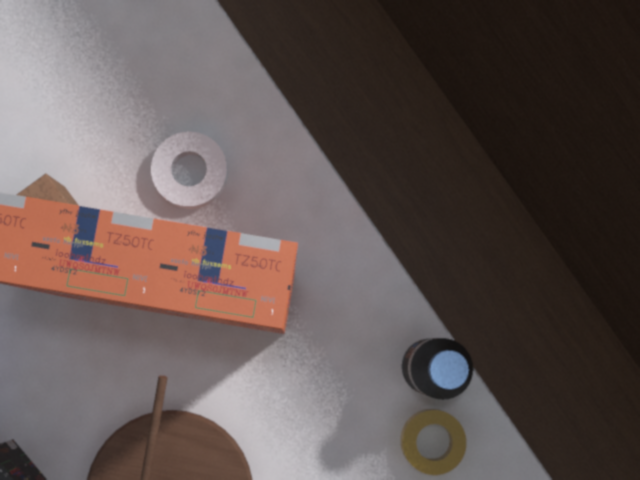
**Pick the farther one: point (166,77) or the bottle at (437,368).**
Point (166,77).

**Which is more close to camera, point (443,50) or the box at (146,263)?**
The box at (146,263).

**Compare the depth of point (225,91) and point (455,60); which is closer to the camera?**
Point (225,91).

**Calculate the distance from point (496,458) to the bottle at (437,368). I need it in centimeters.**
16.0 cm.

